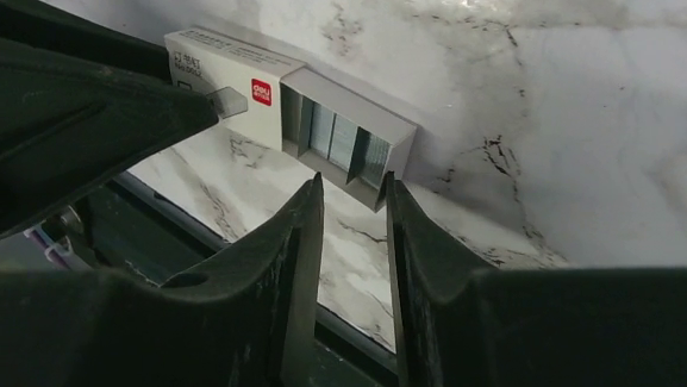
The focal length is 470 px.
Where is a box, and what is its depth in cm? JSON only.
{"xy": [270, 99], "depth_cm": 15.5}
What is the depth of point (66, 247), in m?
0.419
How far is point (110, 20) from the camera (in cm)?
21.9
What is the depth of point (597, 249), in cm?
13.2
